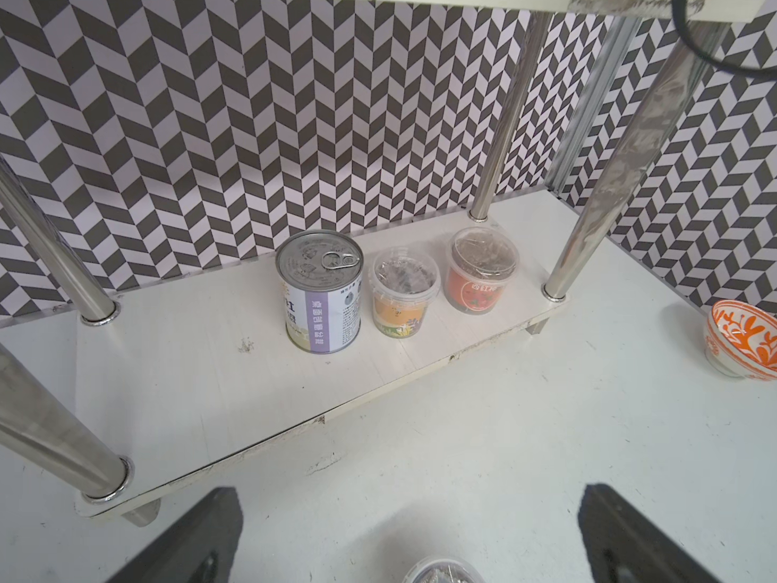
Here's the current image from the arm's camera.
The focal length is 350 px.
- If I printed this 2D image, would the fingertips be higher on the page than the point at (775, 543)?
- yes
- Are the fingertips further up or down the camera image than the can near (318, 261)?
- down
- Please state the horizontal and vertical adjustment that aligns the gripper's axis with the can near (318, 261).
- 6.4 cm left, then 3.0 cm down
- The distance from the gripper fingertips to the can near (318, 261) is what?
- 23.4 cm
